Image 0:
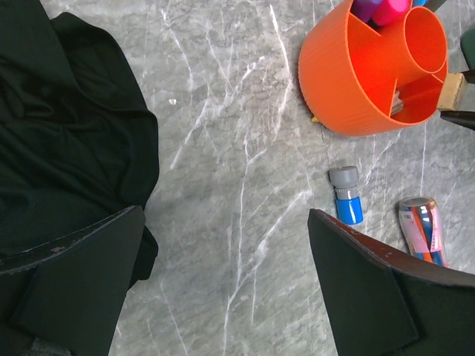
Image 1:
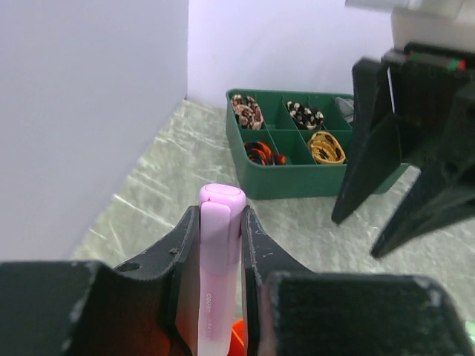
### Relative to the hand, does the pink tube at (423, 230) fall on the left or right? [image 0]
right

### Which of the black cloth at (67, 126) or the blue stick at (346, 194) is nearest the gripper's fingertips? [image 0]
the black cloth

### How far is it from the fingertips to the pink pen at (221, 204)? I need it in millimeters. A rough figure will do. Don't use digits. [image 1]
twenty-five millimetres

